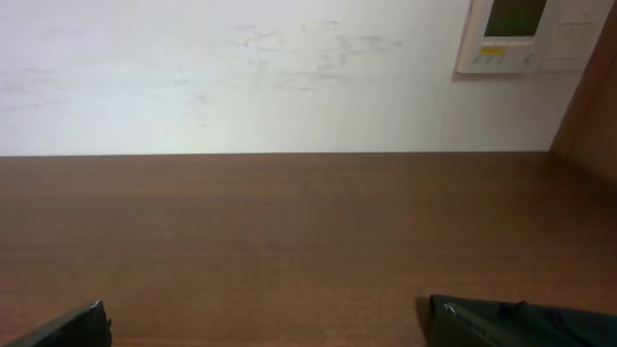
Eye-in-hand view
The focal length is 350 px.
The gripper-frame move from the fingertips to the clothes at (585, 324) is 0.257 m right, 0.145 m down and 0.143 m forward.
